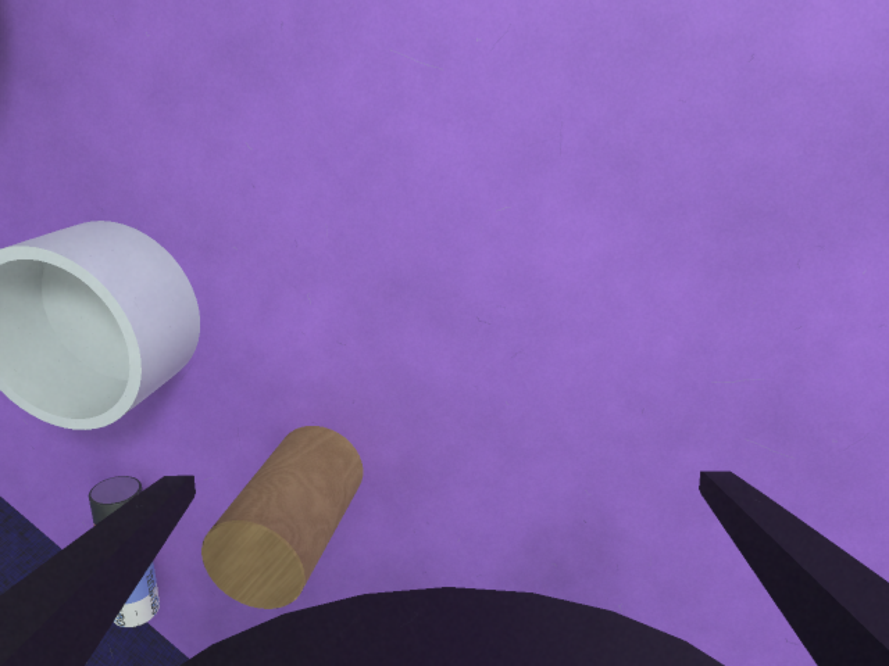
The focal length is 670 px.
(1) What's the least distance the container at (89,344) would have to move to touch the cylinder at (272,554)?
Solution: around 4.9 cm
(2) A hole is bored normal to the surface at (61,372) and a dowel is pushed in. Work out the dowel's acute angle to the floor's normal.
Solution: around 89°
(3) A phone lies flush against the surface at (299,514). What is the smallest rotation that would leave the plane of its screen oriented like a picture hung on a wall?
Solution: around 0°
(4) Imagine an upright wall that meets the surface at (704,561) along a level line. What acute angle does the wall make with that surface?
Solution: around 90°
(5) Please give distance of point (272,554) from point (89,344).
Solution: around 12.1 cm
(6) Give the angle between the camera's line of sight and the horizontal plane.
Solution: around 64°
